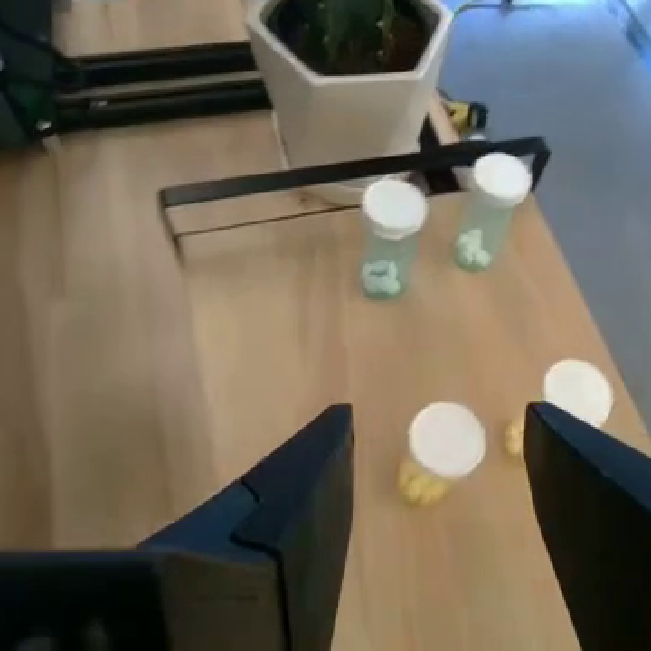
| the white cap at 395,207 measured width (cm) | 2.7 |
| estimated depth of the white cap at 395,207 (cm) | 24.7 |
